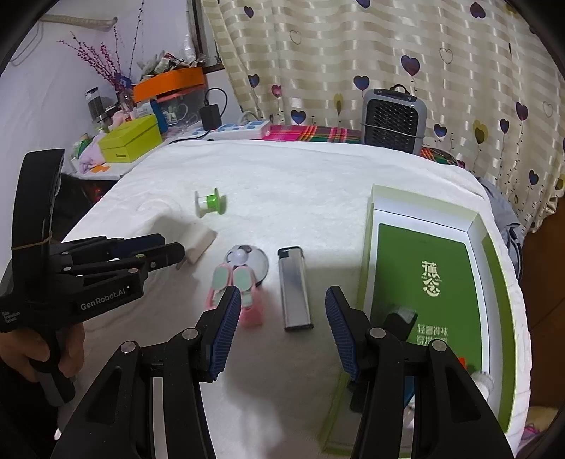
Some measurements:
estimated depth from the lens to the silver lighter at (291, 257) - 0.193 m.
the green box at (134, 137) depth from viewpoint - 0.504 m.
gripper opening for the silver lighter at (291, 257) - 0.020 m.
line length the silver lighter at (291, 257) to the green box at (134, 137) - 0.642 m.
